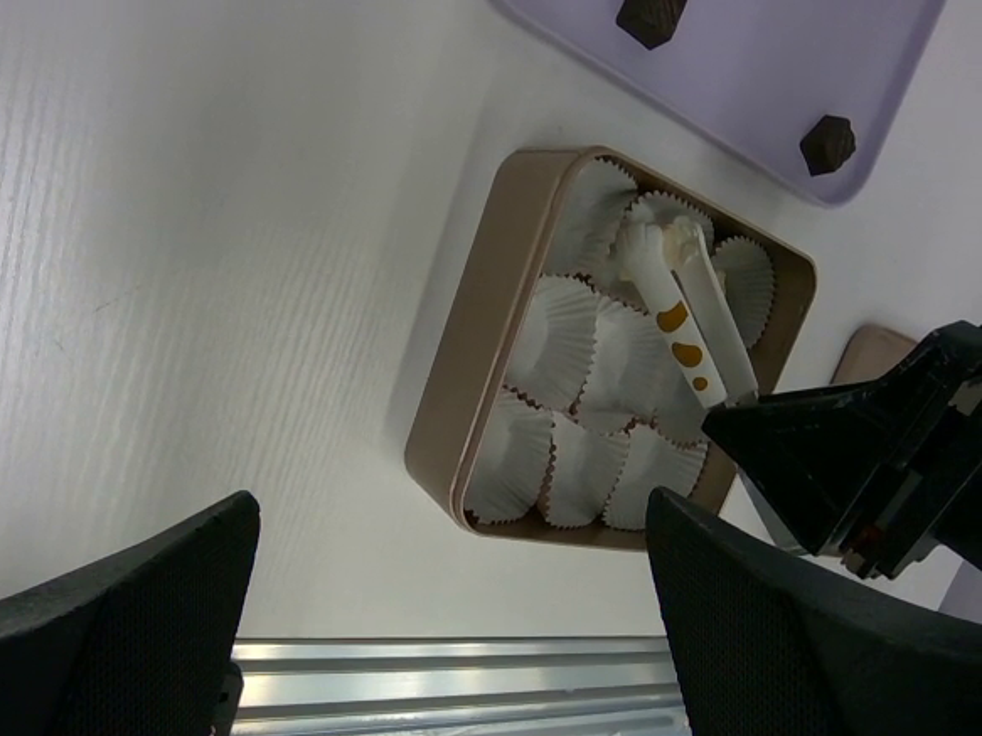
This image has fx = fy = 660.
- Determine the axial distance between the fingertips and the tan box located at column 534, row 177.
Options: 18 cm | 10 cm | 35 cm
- 18 cm
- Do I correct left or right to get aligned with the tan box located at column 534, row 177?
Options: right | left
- right
